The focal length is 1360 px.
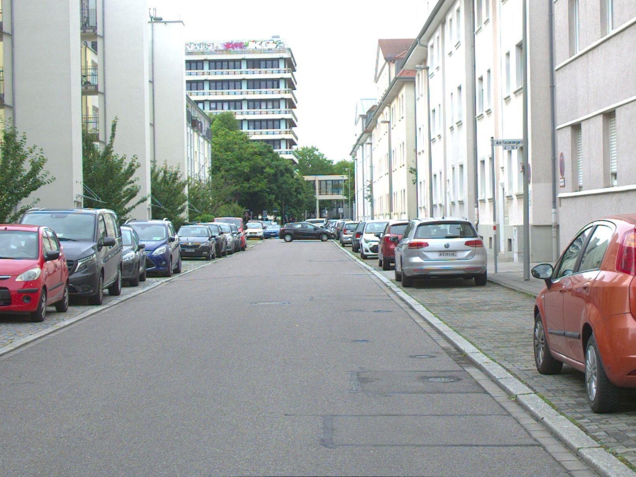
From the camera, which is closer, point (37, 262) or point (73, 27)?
point (37, 262)

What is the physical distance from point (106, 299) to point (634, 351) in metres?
17.6

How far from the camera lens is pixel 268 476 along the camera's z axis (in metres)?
8.22

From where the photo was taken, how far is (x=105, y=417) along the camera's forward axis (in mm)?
10779

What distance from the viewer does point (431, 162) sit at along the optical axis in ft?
252

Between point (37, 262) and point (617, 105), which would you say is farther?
point (617, 105)

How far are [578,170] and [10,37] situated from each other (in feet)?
100

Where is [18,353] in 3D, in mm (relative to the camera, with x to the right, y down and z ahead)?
(-3730, 1426, 16988)

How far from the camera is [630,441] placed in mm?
9142

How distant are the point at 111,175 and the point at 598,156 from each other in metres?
35.9

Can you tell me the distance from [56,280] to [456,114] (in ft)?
131

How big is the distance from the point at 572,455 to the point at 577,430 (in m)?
0.78

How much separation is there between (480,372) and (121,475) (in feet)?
20.1

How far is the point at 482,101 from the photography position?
5122 centimetres

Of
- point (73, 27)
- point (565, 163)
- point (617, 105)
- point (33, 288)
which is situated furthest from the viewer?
point (73, 27)

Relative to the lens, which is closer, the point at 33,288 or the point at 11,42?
the point at 33,288

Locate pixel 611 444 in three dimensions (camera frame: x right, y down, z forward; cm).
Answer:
(197, 137, 914)

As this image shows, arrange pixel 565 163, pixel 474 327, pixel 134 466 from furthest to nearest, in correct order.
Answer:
1. pixel 565 163
2. pixel 474 327
3. pixel 134 466

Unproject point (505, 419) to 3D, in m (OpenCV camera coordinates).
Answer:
(1.45, 1.39, 10.51)

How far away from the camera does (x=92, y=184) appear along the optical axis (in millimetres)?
53999

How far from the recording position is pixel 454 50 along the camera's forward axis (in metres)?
60.0

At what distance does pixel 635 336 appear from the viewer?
9625 mm

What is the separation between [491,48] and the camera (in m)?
49.8
